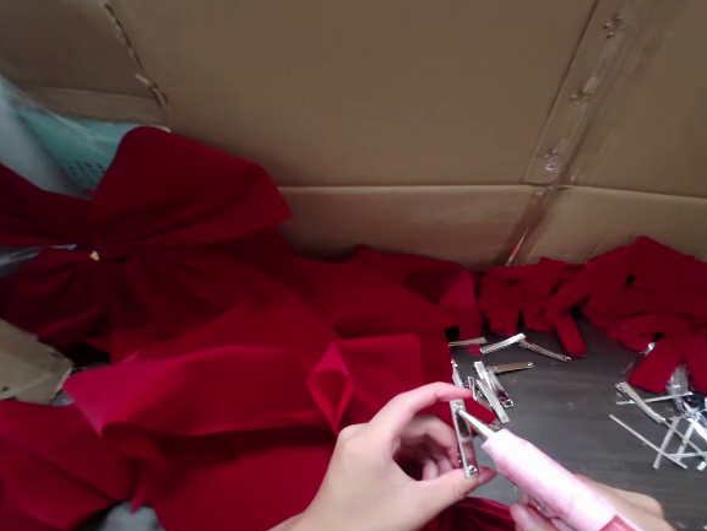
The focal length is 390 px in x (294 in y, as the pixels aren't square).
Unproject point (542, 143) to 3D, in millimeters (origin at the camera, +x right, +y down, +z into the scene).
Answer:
(178, -150, 380)

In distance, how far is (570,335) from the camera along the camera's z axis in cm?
41.4

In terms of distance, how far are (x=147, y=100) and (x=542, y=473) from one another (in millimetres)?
425

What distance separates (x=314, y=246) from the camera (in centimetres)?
47.4

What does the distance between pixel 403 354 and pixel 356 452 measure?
5.70 inches

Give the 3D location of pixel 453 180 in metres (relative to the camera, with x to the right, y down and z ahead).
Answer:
(0.103, -0.111, 0.414)

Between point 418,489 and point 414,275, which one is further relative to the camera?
point 414,275

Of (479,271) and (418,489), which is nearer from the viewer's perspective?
(418,489)

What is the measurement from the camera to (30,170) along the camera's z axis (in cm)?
44.3

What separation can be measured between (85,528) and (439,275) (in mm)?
445

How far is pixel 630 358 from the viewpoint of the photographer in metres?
0.401

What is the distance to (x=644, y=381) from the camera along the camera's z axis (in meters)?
0.362

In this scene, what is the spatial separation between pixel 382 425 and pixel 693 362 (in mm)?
385

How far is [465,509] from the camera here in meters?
0.236

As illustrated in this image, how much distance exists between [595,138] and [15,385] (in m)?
0.589

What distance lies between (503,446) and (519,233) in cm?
37.4

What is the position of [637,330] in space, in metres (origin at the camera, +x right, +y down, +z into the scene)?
(0.337, 0.099, 0.417)

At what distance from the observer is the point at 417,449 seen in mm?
235

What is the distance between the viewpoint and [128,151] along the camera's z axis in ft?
1.138

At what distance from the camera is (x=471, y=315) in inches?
17.49
